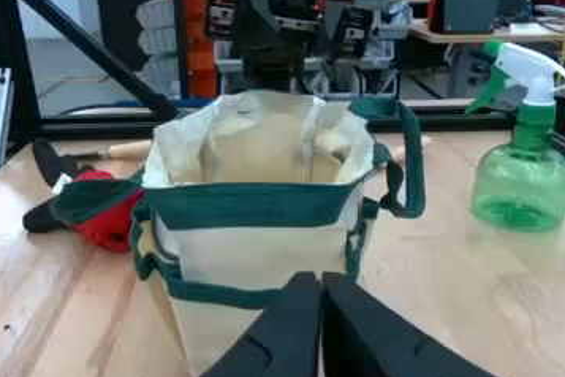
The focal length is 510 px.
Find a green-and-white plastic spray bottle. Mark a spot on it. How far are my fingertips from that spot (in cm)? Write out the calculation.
Where the fingertips would meet: pixel (315, 291), depth ≈ 10.9 cm
Green-and-white plastic spray bottle: pixel (524, 171), depth ≈ 46.7 cm
Forward = object depth - fingertip depth = 46.7 - 10.9 = 35.8 cm
Right of the fingertips ≈ 22.7 cm
Down from the fingertips ≈ -4.8 cm
Total distance = √(forward² + right² + down²) = √(35.8² + 22.7² + (-4.8)²) = 42.7 cm
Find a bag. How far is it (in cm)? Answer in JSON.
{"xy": [216, 249], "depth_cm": 24.2}
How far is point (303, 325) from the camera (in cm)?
7.8
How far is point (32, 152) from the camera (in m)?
0.662
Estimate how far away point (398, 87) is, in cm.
240.1
